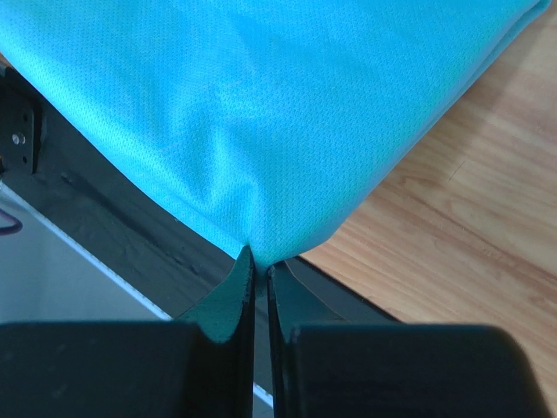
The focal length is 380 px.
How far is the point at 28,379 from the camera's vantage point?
1.18 inches

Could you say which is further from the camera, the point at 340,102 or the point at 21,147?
the point at 21,147

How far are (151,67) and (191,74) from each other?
16 mm

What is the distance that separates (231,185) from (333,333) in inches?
3.84

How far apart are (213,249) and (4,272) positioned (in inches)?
12.98

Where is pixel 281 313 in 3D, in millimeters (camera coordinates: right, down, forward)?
(1, 23, 82)

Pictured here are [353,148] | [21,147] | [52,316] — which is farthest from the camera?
[52,316]

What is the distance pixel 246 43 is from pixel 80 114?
6.6 cm

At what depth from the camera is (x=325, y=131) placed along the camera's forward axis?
126 millimetres

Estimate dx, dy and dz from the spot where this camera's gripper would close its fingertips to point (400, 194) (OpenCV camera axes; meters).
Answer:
(0.069, -0.024, 0.046)

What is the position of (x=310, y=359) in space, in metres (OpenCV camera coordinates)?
(0.003, 0.013, 0.032)

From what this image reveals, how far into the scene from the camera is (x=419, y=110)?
0.429 feet

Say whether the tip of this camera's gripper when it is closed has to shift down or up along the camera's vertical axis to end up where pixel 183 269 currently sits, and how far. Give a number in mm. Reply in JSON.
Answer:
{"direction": "down", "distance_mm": 29}

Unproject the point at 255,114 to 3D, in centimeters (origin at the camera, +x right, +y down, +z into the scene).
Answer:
(-0.8, -3.2, 12.8)

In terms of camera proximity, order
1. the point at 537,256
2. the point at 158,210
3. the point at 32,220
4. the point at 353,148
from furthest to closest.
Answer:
the point at 32,220 → the point at 158,210 → the point at 537,256 → the point at 353,148

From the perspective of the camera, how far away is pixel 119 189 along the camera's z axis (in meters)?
0.291

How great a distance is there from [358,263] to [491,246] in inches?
2.68

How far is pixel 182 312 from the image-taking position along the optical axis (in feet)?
0.979

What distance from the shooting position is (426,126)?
5.33 inches

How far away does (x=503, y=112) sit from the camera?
0.164 meters

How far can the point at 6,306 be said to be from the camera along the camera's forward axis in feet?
1.502

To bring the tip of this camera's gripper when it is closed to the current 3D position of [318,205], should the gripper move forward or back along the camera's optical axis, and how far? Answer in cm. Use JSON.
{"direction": "back", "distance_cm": 2.5}

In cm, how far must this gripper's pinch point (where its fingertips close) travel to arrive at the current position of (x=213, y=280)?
13.7

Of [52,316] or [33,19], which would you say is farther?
[52,316]

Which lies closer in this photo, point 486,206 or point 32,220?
point 486,206

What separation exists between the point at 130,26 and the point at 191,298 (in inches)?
8.04

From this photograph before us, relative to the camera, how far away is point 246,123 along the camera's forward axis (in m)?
0.128
